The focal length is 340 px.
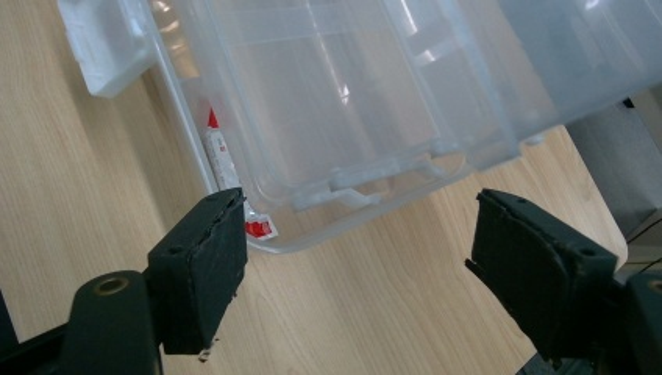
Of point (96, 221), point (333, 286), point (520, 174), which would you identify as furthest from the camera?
point (520, 174)

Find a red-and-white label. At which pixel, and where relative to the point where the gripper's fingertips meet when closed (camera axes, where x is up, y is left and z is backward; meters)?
[227,160], offset (0.026, 0.085, -0.137)

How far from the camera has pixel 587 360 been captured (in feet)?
0.228

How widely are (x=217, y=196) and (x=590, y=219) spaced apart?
0.495 meters

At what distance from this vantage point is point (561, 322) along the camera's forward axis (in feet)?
0.221

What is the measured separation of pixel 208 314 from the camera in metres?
0.073

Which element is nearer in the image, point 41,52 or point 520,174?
point 41,52

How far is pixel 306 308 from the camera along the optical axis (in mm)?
263

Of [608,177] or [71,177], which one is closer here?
[71,177]

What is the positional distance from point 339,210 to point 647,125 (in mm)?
1311

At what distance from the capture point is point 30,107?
22.6 cm

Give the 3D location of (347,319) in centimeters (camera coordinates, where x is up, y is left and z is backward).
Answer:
(-10.7, -1.4, -27.3)

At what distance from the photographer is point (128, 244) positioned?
226 millimetres

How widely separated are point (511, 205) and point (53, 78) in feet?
0.966

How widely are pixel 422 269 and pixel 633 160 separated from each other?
1803mm

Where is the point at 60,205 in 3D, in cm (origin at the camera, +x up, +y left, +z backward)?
(-1.2, 17.4, -21.7)

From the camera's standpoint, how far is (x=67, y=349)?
1.96 inches

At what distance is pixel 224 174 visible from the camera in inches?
9.73
